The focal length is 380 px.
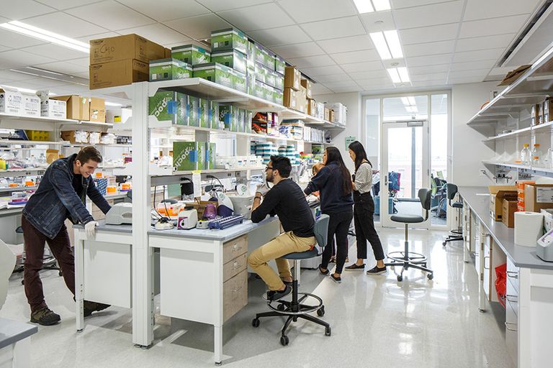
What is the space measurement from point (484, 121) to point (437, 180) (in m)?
1.84

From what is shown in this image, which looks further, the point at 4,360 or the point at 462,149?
the point at 462,149

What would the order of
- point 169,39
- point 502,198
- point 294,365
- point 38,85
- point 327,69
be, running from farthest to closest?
point 38,85 → point 327,69 → point 169,39 → point 502,198 → point 294,365

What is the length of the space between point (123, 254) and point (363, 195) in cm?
283

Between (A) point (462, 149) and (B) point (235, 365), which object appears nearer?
(B) point (235, 365)

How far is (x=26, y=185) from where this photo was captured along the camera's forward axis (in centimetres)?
556

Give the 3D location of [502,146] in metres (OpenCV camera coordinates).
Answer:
(4.08, -0.68, 6.79)

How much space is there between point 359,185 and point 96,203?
2.89 meters

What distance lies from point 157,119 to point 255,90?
134cm

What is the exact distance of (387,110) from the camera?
8531mm

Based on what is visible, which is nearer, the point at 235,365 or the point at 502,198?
the point at 235,365

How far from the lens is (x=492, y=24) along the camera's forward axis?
3973mm

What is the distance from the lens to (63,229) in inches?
134

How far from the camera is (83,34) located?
431 cm

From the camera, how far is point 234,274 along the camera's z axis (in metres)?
2.87

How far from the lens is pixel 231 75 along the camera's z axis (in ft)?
11.1

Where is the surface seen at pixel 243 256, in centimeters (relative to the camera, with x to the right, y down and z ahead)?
(-27, 58, 302)

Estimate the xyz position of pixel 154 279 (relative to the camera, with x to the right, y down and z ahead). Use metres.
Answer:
(-1.00, 0.79, 3.09)

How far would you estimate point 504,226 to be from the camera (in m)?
3.09

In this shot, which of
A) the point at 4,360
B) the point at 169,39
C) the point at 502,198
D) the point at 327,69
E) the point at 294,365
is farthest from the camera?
the point at 327,69

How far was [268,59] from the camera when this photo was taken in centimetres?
429

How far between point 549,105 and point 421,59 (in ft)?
7.45

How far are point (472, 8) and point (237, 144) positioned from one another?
9.02 feet
